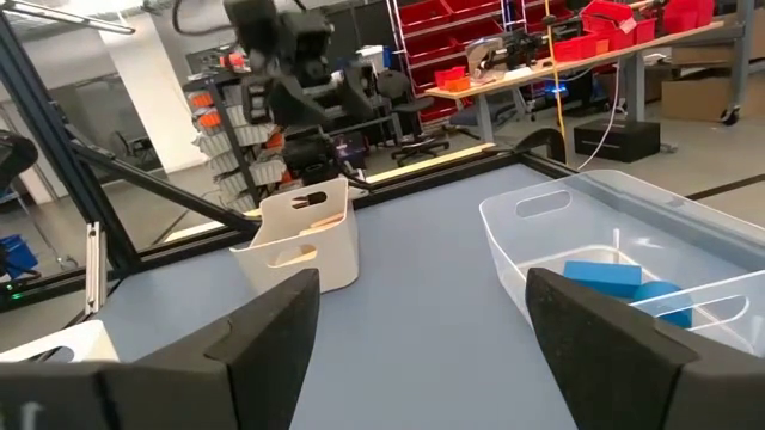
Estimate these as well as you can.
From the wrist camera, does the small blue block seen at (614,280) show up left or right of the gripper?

right

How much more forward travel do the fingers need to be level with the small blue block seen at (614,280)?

18.6 cm

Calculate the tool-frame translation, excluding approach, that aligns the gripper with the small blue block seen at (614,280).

right by 18.2 cm and down by 10.7 cm

